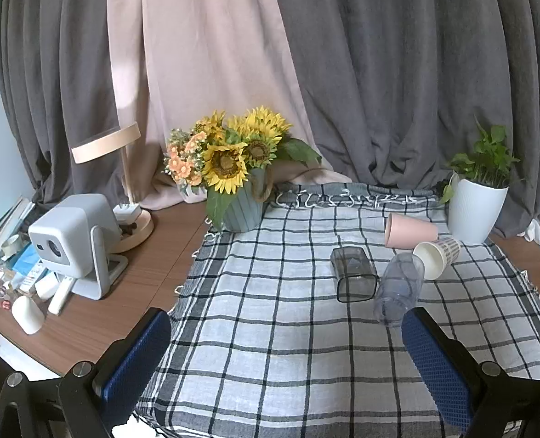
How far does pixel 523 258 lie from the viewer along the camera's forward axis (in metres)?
0.45

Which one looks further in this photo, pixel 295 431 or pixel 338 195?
pixel 338 195

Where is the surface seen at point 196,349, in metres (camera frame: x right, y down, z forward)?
(-0.116, 0.198, 0.389)

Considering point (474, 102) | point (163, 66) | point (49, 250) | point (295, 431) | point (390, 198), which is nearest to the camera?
point (295, 431)

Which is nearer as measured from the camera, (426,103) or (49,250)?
(49,250)

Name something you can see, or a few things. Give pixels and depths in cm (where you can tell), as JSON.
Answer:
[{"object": "projector", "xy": [76, 239], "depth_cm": 42.5}, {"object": "pink cup", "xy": [411, 231], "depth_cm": 50.6}, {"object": "lamp", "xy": [105, 143], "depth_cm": 50.8}, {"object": "sunflower vase", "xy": [239, 203]}, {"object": "clear bluish cup", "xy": [400, 288]}, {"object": "checked cloth", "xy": [271, 359], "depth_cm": 36.6}]

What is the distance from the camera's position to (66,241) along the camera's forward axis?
1.327 ft

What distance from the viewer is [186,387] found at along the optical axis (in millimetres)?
331

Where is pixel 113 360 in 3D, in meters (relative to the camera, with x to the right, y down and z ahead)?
(-0.050, 0.043, 0.070)

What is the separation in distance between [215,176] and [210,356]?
1.022 ft

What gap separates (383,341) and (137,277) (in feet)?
1.62

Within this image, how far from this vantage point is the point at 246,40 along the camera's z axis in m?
0.55

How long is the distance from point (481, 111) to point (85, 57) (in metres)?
1.05

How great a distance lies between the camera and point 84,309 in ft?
1.55

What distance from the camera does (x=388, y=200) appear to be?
0.69 metres

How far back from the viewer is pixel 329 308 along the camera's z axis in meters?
0.44

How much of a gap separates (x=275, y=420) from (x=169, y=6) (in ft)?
2.72

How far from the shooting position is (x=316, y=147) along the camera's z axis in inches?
29.71
